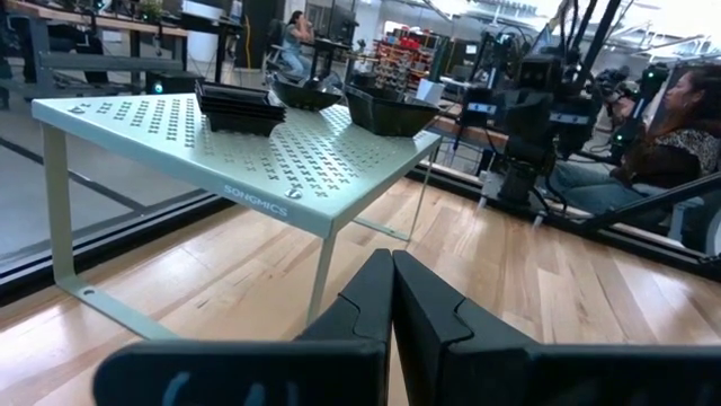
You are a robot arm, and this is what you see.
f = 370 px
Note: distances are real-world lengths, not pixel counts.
Between point (124, 374) and point (632, 176), what's the distance?
~189.4cm.

Find the depth of point (208, 244).
~39.5cm.

how far away is point (32, 153) from the camera in this shot
~216.5cm.

Looking at this photo, would you say point (632, 176) is nearer to the camera than point (304, 244)? Yes or no?
No.

How much farther than point (124, 374) is point (290, 104) from the camera?
~37.8cm.

